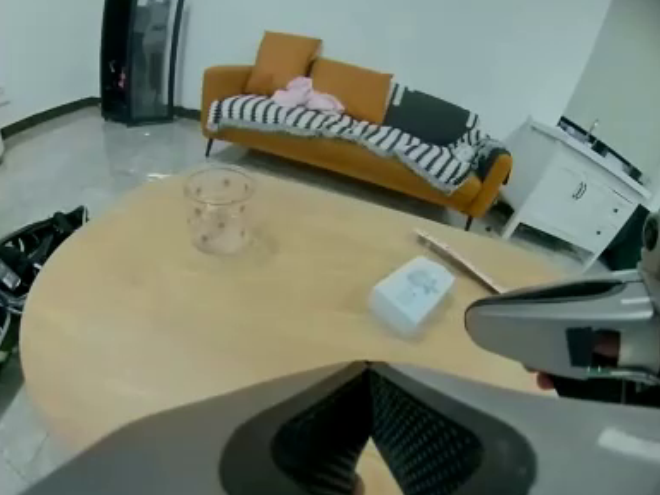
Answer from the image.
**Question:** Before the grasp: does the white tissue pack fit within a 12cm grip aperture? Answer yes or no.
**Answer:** Yes.

